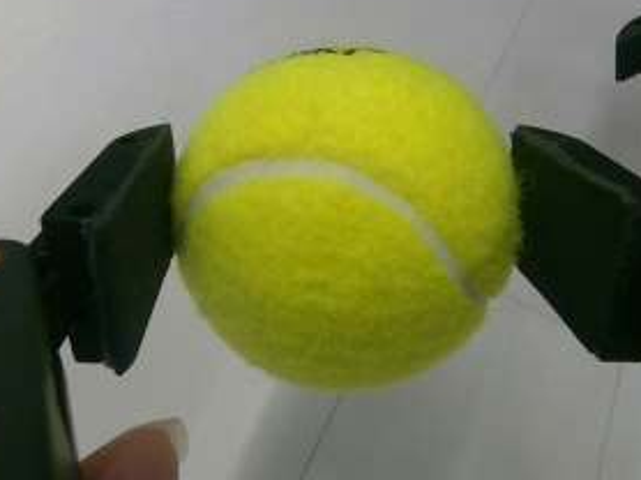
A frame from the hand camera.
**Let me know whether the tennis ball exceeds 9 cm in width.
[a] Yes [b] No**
b

